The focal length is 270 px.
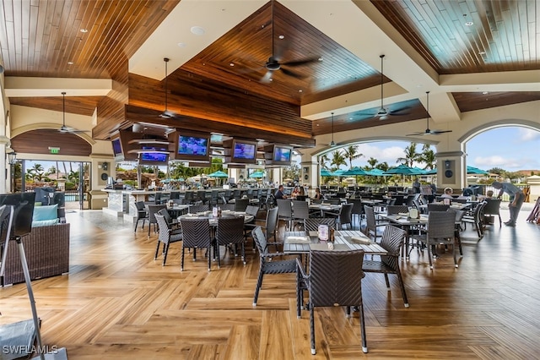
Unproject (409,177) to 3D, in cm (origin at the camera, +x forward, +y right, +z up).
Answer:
(2230, 1171, 25)

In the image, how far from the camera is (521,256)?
16.4 feet

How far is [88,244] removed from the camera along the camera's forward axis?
6078mm

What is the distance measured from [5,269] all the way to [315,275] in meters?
4.33

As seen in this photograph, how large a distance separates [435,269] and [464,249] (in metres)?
1.80

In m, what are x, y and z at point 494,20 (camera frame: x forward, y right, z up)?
(4.72, 3.98, 2.83)

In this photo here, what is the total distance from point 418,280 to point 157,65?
6681mm

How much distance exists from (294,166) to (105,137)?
20.5 meters

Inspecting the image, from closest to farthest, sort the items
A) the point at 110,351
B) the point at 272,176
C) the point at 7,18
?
the point at 110,351 < the point at 7,18 < the point at 272,176

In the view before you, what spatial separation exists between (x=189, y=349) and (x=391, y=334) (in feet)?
6.26

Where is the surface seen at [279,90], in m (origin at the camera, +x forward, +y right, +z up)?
(9.27, 0.34, 3.13)

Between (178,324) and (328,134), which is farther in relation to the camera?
(328,134)

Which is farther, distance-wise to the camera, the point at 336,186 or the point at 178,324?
the point at 336,186

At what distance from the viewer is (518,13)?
4.52 metres

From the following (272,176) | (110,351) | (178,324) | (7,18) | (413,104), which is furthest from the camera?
(272,176)

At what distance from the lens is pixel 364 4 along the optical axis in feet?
13.7

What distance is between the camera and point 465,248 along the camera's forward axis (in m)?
5.75

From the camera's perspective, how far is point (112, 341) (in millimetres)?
2484

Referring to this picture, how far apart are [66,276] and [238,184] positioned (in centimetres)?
1070

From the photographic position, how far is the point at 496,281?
383cm

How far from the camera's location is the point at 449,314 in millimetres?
2936

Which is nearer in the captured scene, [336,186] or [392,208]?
[392,208]

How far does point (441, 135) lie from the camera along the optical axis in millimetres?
12070
